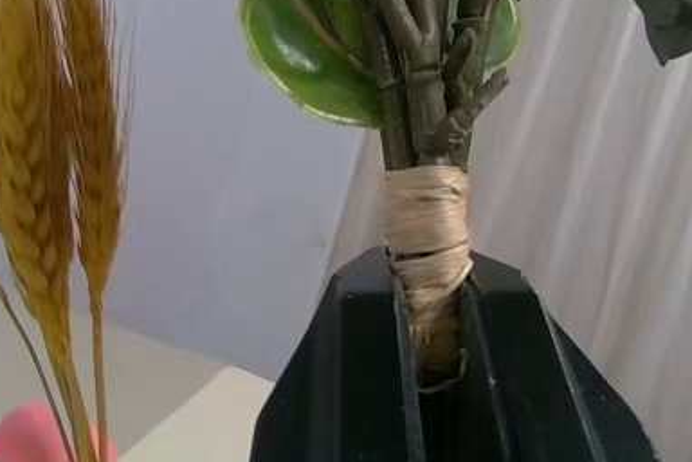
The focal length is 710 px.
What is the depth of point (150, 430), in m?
0.570
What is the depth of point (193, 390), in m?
0.668
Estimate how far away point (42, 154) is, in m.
0.153
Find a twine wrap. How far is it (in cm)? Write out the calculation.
Pixel: (426, 199)
Edges: (424, 166), (433, 370)
Size in the image = sqrt((433 - 424)^2 + (370 - 166)^2) = 204 px
Physical size ≈ 2.5 cm
Distance from the camera = focal length * physical size / size in the image = 710 * 2.5 / 204 = 8.7 cm
